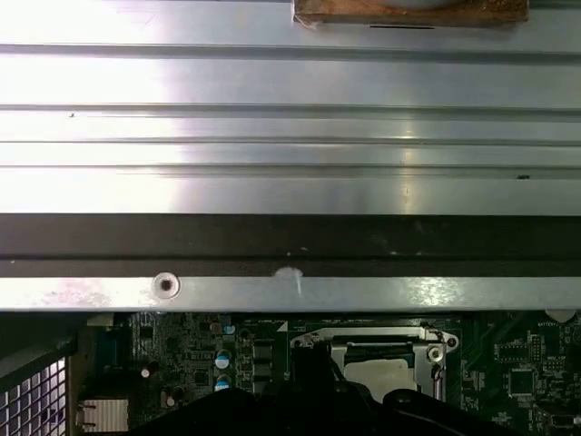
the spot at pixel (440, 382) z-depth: 21 centimetres
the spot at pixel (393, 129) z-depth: 25 centimetres
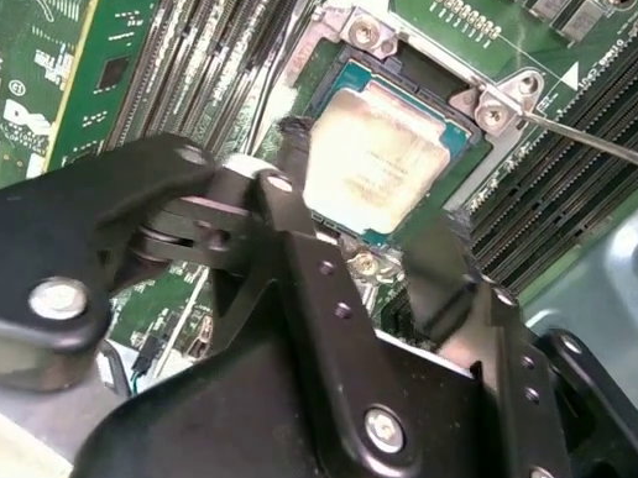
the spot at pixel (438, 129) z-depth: 15 centimetres
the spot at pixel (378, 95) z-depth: 15 centimetres
